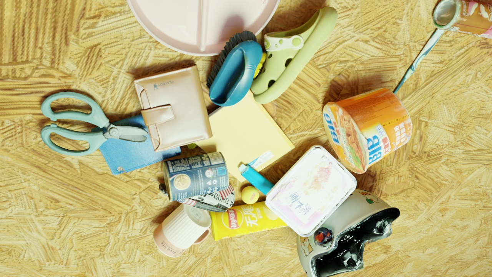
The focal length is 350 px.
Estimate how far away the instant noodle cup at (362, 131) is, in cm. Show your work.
Edges: (333, 149), (402, 103)
Physical span ≈ 16.2 cm
Span in pixels = √((402 - 333)² + (149 - 103)²) = 83 px
Depth = focal length · physical span / span in pixels = 350 · 16.2 / 83 = 68.3 cm
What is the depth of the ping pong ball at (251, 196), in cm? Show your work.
Edges: (250, 185), (250, 204)
Physical span ≈ 4.2 cm
Span in pixels = 204 - 185 = 19 px
Depth = focal length · physical span / span in pixels = 350 · 4.2 / 19 = 77.4 cm
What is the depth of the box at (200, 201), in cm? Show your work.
Edges: (161, 191), (234, 191)
Physical span ≈ 15.5 cm
Span in pixels = 234 - 161 = 73 px
Depth = focal length · physical span / span in pixels = 350 · 15.5 / 73 = 74.3 cm
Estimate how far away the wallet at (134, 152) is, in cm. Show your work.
Edges: (111, 171), (180, 147)
Physical span ≈ 13.2 cm
Span in pixels = √((180 - 111)² + (171 - 147)²) = 73 px
Depth = focal length · physical span / span in pixels = 350 · 13.2 / 73 = 63.3 cm
